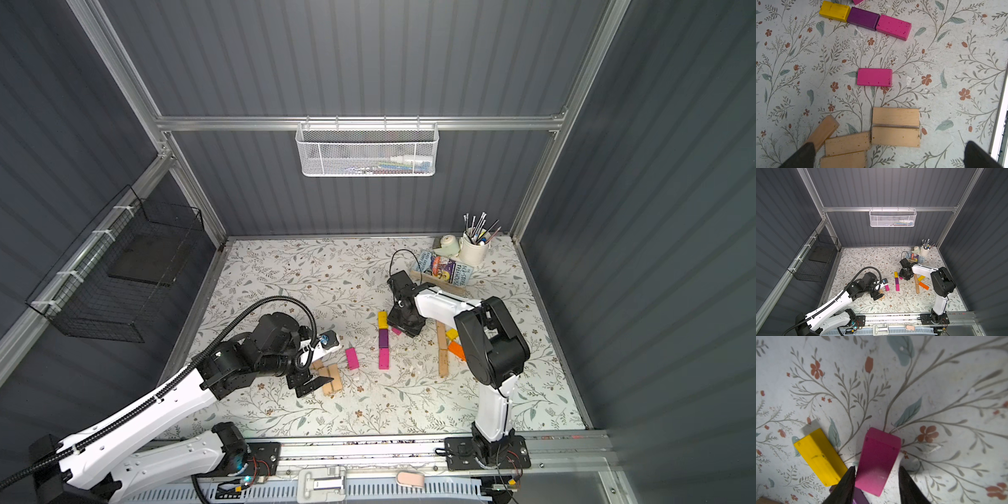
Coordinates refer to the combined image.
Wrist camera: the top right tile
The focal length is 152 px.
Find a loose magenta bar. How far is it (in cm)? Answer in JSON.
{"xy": [874, 77], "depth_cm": 26.0}
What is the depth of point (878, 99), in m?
0.265
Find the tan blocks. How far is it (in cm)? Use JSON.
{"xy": [895, 130], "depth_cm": 23.8}
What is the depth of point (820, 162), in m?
0.245
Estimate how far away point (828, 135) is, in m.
0.255
